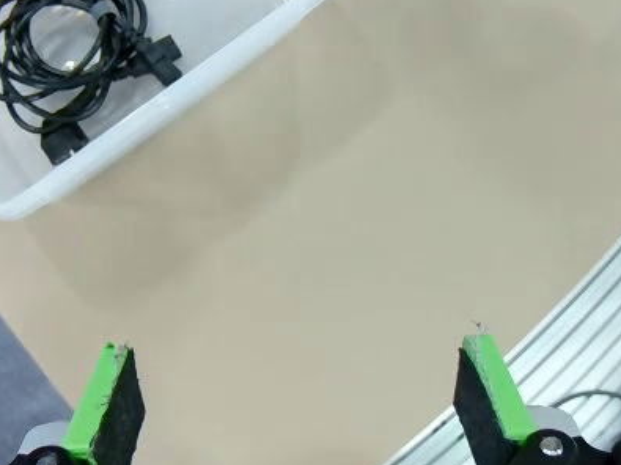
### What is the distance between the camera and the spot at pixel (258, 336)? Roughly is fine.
481 millimetres

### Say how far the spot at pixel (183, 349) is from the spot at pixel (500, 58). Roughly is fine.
398 millimetres

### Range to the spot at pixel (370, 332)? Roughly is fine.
490 millimetres

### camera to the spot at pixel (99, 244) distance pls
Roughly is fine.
471 millimetres

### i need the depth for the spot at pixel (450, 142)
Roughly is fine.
502 millimetres

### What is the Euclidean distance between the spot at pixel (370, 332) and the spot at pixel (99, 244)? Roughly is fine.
247 millimetres

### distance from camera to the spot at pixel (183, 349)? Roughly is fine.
475 millimetres

